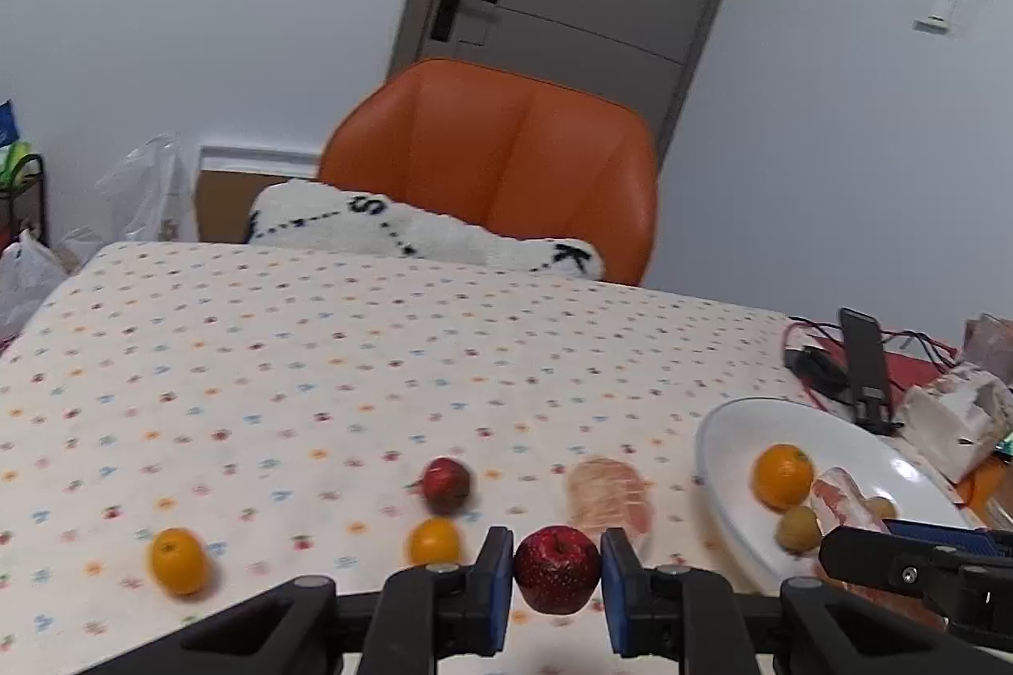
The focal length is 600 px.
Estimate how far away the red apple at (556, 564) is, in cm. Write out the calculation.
Real span ≈ 2.2 cm
Edge pixels: (556, 525), (556, 616)
Span in the image = 616 − 525 = 91 px
Depth = focal length × real span / span in the image = 600 × 2.2 / 91 = 14.5 cm
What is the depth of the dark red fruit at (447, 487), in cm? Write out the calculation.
Real span ≈ 2.3 cm
Edge pixels: (422, 475), (467, 498)
Span in the image = √((467 − 422)² + (498 − 475)²) = 51 px
Depth = focal length × real span / span in the image = 600 × 2.3 / 51 = 27.1 cm
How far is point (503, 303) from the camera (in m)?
0.485
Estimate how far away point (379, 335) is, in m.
0.390
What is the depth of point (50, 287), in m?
0.984
